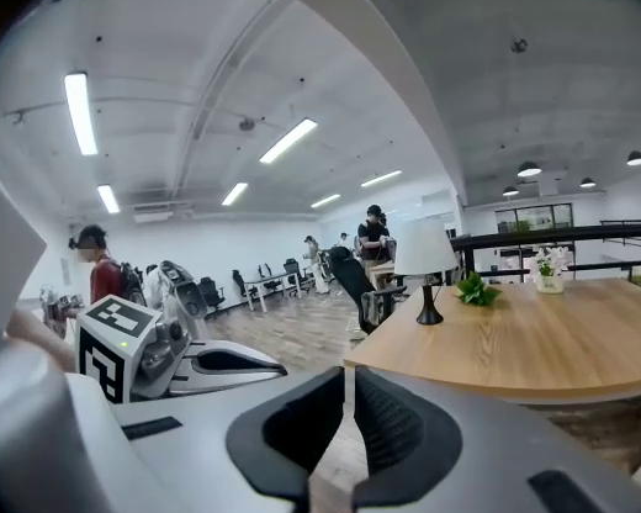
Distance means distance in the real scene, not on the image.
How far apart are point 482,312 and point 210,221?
6620mm

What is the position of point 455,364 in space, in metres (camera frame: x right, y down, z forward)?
(0.320, 0.259, 0.333)

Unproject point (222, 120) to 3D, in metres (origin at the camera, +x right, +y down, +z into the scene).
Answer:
(-1.803, -2.435, 2.869)

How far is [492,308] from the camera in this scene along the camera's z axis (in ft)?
1.704

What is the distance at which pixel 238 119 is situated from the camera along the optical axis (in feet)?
9.700

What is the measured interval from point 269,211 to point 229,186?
4.848 ft

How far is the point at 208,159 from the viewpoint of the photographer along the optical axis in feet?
12.878

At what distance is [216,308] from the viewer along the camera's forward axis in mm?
5199

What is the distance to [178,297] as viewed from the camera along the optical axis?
1.746 metres

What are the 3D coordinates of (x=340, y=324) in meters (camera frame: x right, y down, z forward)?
(0.298, 1.052, 2.733)

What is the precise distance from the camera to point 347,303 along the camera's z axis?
3.803 meters

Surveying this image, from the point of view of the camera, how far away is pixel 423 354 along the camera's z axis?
1.370 ft

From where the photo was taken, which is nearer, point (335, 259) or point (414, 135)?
point (335, 259)

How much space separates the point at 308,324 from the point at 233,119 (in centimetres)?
388.8

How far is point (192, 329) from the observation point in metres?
2.005

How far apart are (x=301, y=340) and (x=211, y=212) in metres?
4.717

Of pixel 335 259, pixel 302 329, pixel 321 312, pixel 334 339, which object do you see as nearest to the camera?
pixel 335 259

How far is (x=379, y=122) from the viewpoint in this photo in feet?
11.721

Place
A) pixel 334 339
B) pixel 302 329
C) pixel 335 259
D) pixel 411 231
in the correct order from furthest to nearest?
1. pixel 302 329
2. pixel 334 339
3. pixel 335 259
4. pixel 411 231

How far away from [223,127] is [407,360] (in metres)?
4.322

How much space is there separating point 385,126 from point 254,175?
146.59 inches

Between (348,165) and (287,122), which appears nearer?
(287,122)
